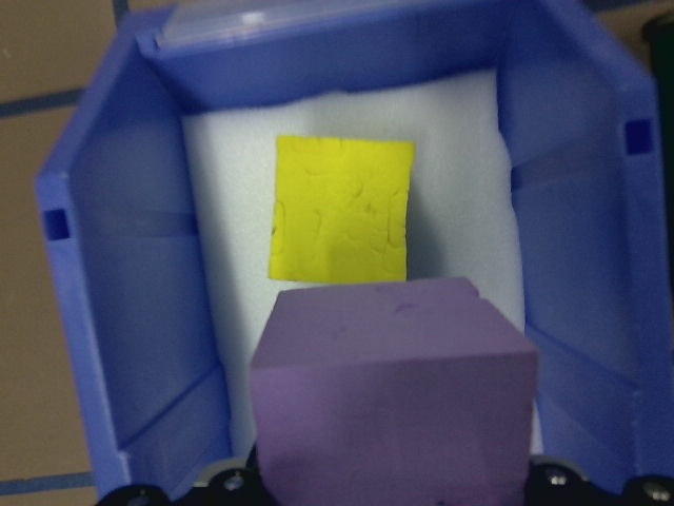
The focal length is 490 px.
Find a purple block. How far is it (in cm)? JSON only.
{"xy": [394, 389], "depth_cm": 10.2}
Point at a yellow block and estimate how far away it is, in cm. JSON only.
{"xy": [342, 189], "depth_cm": 20.0}
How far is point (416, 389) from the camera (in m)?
0.10
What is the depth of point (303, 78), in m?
0.24
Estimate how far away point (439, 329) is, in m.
0.11
